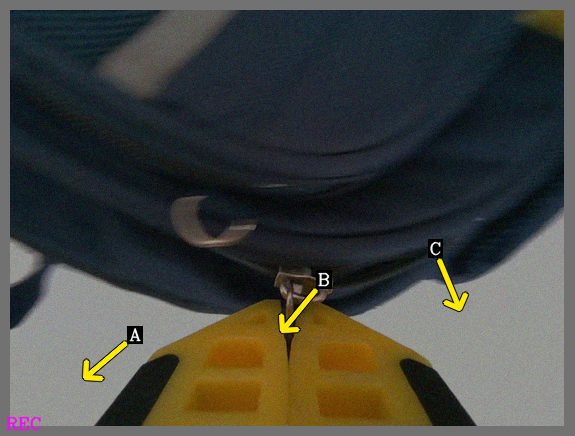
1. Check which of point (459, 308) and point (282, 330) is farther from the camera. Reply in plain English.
The more distant is point (459, 308).
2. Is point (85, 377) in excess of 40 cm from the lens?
no
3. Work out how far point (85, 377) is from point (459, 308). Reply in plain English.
Straight line: 24.0 cm.
